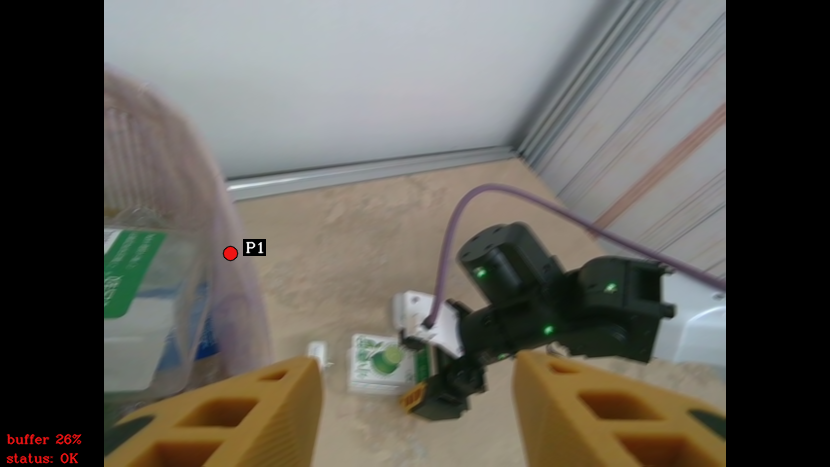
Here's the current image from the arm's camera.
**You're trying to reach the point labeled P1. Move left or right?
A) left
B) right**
A

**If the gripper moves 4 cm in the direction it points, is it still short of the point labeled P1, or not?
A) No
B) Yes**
B

